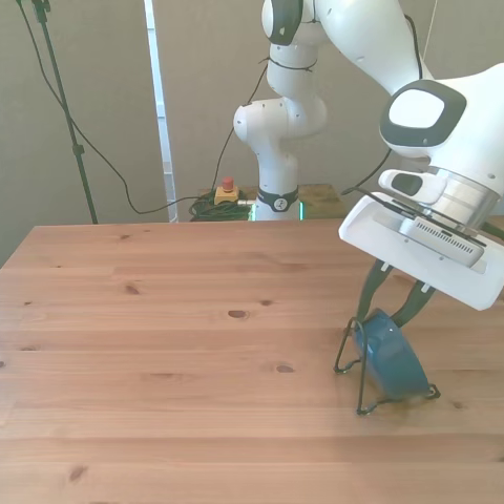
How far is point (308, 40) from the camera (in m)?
0.78
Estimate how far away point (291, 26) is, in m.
0.75
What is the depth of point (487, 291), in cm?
48.1
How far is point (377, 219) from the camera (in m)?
0.51
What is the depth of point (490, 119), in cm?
44.1
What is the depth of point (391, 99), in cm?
53.1
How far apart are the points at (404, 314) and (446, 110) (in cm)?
24.6
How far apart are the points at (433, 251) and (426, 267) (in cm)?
2.0
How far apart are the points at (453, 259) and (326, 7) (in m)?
0.44
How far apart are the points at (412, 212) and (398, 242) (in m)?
0.04
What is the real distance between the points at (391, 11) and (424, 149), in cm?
24.7
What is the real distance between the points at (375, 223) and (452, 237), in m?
0.09
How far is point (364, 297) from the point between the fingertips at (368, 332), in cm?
5.1
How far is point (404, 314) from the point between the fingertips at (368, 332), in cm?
5.3
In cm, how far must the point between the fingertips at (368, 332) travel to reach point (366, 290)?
6.0
